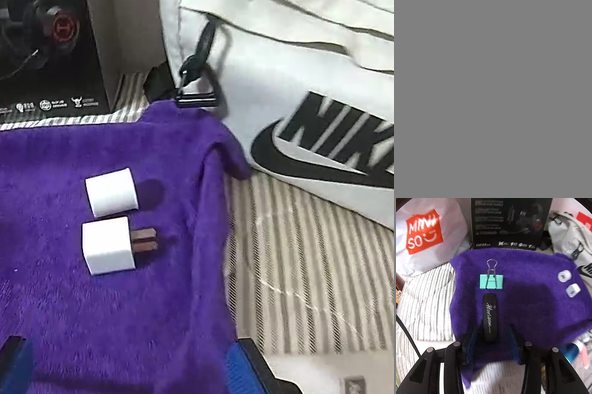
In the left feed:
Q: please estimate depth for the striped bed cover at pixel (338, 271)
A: roughly 23.6 centimeters
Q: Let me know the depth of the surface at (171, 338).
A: roughly 19.9 centimeters
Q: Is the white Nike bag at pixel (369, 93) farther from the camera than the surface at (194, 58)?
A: no
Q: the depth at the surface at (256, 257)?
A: roughly 24.6 centimeters
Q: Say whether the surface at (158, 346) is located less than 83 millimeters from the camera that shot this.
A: no
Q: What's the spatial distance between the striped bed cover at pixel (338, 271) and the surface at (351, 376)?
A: roughly 7.5 centimeters
